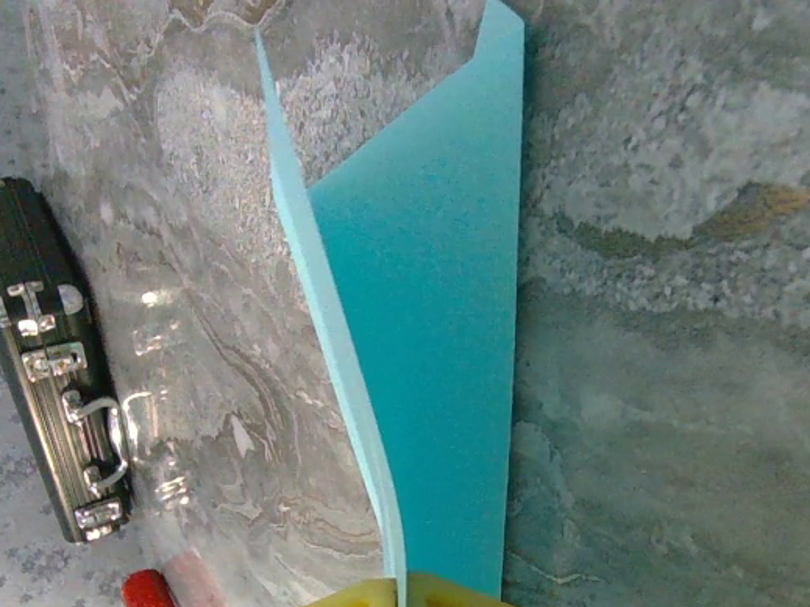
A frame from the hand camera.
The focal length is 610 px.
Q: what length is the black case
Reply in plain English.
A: It comes to about 34.0 centimeters.
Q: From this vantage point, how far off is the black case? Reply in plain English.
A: Roughly 43.1 centimeters from the viewpoint.
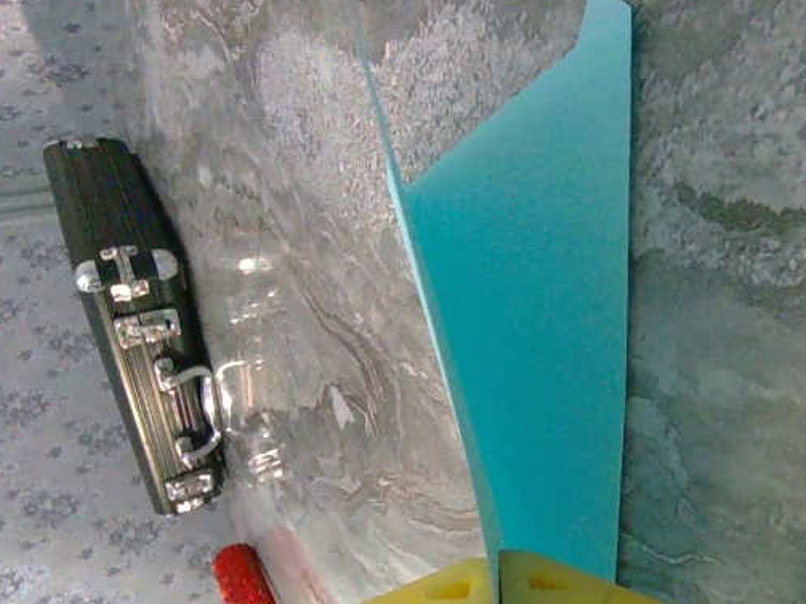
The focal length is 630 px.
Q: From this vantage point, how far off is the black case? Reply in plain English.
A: Roughly 42.6 centimeters from the viewpoint.
